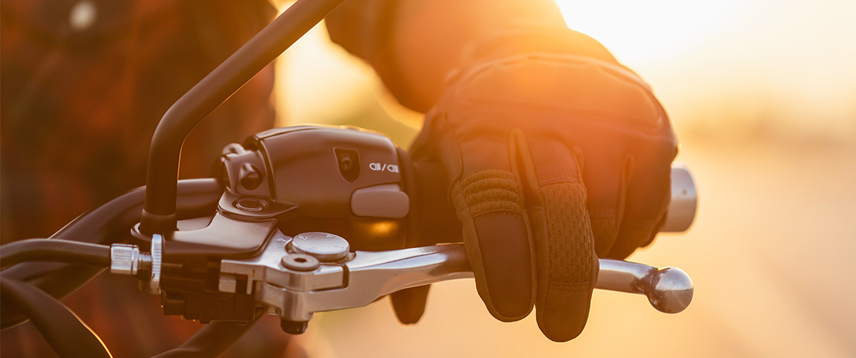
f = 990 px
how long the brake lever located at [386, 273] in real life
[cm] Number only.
16.2
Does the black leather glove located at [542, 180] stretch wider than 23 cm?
No
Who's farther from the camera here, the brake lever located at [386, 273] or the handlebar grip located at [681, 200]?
handlebar grip
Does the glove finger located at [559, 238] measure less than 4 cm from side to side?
Yes
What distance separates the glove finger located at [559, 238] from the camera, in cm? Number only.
36.6
